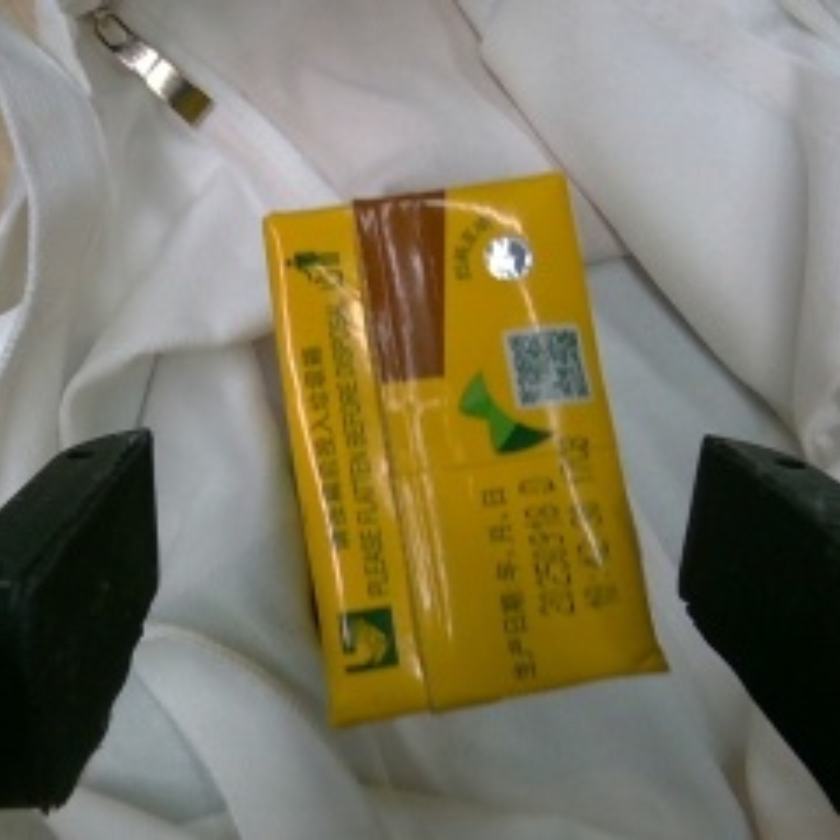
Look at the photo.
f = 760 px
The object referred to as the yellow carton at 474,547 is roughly 6 centimetres long.
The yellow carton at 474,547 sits 9 centimetres from the camera.
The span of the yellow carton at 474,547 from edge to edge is 4 centimetres.
